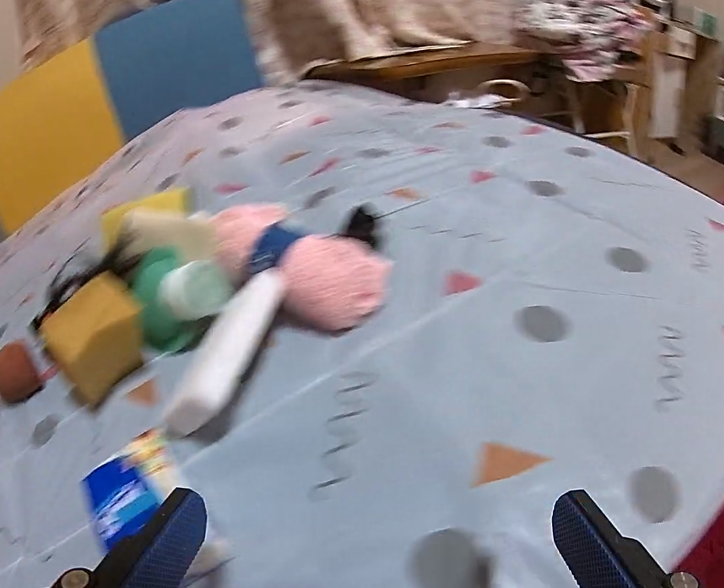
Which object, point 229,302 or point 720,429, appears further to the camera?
point 229,302

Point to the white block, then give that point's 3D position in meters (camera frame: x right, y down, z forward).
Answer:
[230, 357], at (-0.066, 0.030, 0.198)

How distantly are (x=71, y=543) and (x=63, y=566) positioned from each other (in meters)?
0.01

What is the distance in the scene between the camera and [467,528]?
0.15 m

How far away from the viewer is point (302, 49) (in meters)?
1.10

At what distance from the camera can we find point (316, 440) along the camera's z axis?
0.639 ft

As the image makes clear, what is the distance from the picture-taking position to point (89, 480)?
164mm

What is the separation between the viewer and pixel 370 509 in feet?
0.53

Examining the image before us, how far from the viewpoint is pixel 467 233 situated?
12.49 inches

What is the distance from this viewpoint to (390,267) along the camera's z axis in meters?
0.30

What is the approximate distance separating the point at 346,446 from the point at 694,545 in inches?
6.84

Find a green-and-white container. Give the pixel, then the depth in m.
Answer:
(179, 300), 0.247 m

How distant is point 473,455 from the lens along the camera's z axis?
0.17 metres

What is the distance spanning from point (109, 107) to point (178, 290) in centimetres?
87.5

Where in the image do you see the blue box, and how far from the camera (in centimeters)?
(125,496), 15.3 centimeters

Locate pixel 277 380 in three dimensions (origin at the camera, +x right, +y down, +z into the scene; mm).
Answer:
(-49, 49, 233)

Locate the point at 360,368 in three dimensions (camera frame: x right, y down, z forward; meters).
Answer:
(-0.001, 0.041, 0.227)

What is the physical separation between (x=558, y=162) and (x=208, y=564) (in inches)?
18.65

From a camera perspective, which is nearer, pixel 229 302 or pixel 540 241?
pixel 229 302

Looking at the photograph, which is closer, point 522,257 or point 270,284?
point 270,284
